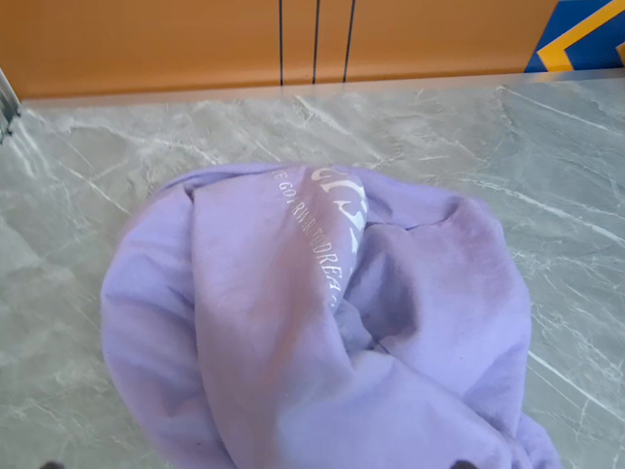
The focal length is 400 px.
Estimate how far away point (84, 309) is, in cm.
30.9
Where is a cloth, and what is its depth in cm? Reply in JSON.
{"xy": [318, 306], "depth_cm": 19.5}
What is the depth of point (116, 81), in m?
0.47
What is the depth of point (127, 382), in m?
0.24
